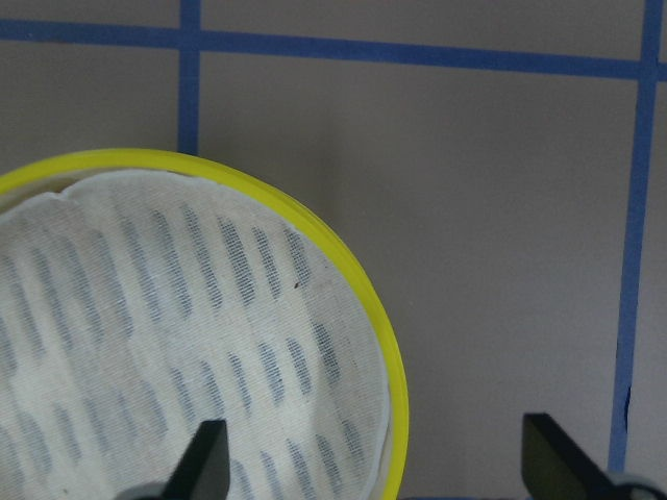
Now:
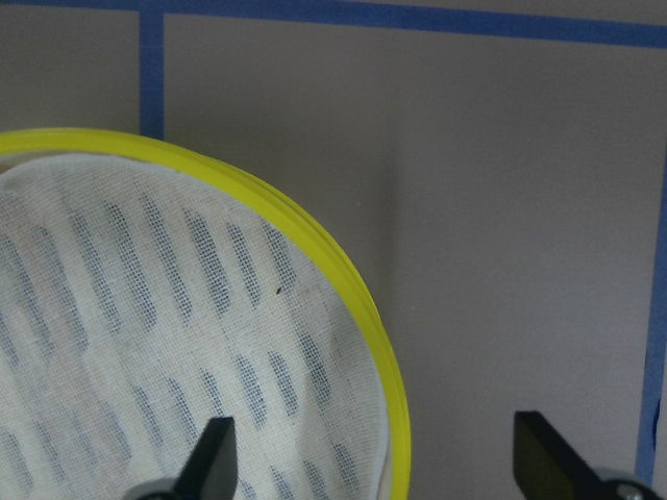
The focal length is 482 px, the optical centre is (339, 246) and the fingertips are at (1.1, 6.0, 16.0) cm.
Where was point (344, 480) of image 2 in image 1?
[351, 452]
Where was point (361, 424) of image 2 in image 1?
[366, 402]
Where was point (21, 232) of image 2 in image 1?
[79, 235]
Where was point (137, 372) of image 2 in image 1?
[174, 355]
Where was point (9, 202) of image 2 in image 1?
[71, 209]
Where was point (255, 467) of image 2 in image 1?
[274, 439]
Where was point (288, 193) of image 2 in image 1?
[303, 201]
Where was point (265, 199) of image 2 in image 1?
[287, 205]
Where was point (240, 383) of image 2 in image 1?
[262, 365]
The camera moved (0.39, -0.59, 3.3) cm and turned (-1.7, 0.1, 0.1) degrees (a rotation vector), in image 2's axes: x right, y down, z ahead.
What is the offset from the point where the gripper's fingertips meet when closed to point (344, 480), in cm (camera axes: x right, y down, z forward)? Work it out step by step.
Match in image 1: (351, 452)
Lens distortion: small
With the camera's turn undone = (351, 452) rotated by (1.7, -0.1, -0.1) degrees = (350, 435)
Shift in y = 435 - 480 = -45 px
Pixels from centre = 435 - 246 = 189 px
Depth = (focal length · move down - pixels from centre · move ahead) / shift = (482 · (-0.59) - 189 · 3.3) / (-45) = (-284.38 - 623.7) / (-45) = -908.08 / (-45) = 20.2 cm
Right of the camera = (x - centre x) · depth / focal length = (344 - 339) · 20.2 / 482 = 0.2 cm
Down from the camera = (y - centre y) · depth / focal length = (480 - 246) · 20.2 / 482 = 9.8 cm
From the fingertips = (right, down, depth) - fingertips = (0.2, 9.8, 20.2) - (1.1, 6.0, 16.0) = (-0.9, 3.8, 4.2) cm
Between the fingers? no
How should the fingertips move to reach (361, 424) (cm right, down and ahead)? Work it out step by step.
Match in image 1: (366, 402)
Lens distortion: small
With the camera's turn undone = (366, 402) rotated by (1.7, -0.1, -0.1) degrees = (365, 386)
Shift in y = 386 - 424 = -38 px
Pixels from centre = 386 - 246 = 140 px
Depth = (focal length · move down - pixels from centre · move ahead) / shift = (482 · (-0.59) - 140 · 3.3) / (-38) = (-284.38 - 462) / (-38) = -746.38 / (-38) = 19.6 cm
Right of the camera = (x - centre x) · depth / focal length = (361 - 339) · 19.6 / 482 = 0.9 cm
Down from the camera = (y - centre y) · depth / focal length = (424 - 246) · 19.6 / 482 = 7.2 cm
From the fingertips = (right, down, depth) - fingertips = (0.9, 7.2, 19.6) - (1.1, 6.0, 16.0) = (-0.2, 1.2, 3.6) cm
Between the fingers? no
